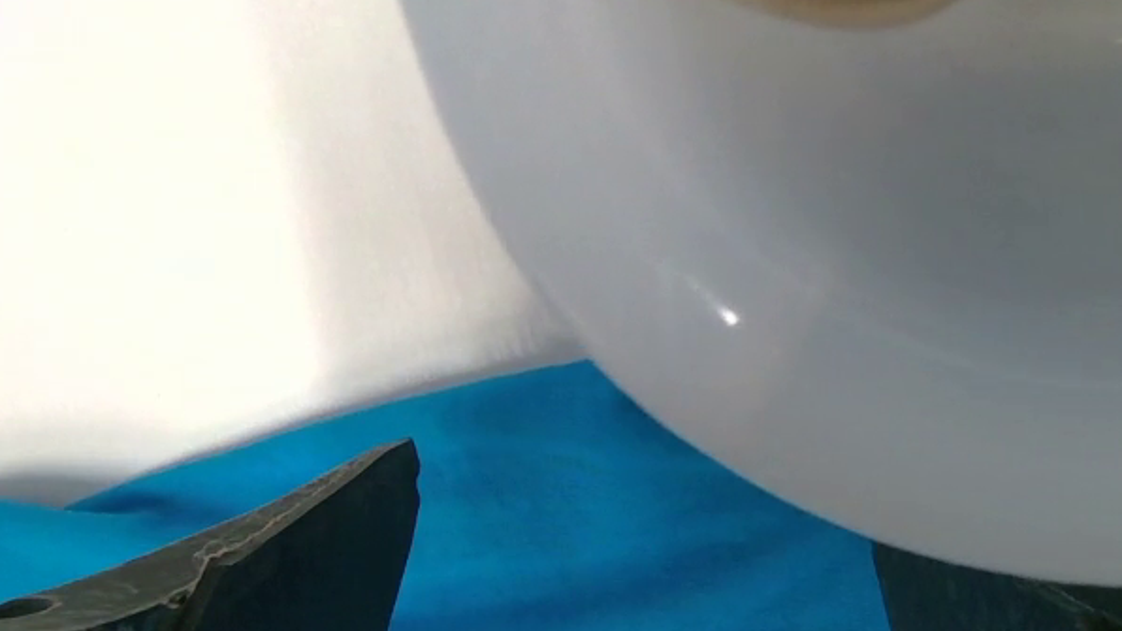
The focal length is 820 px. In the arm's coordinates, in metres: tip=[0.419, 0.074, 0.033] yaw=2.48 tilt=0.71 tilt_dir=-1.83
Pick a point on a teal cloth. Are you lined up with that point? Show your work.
Teal cloth: at (607, 549)
Where the gripper would land if it went straight down: (664, 448)
Error right in the image ≈ -0.012 m
Error up in the image ≈ -0.023 m
Image right, in the arm's axes = (cos(yaw), sin(yaw)) = (cos(2.48), sin(2.48)) = (-0.789, 0.614)
Image up, in the arm's axes = (-sin(yaw), cos(yaw)) = (-0.614, -0.789)
Move = error right × image right + error up × image up = -0.012 × (-0.789, 0.614) + (-0.023) × (-0.614, -0.789) = (0.024, 0.011) m
Target = tip + move = (0.419, 0.074) + (0.024, 0.011) = (0.443, 0.085) m
Length of the move = √(0.024² + 0.011²) = 0.026 m
Lined up (within 0.02 m)? 0.026 ≥ 0.02, so no
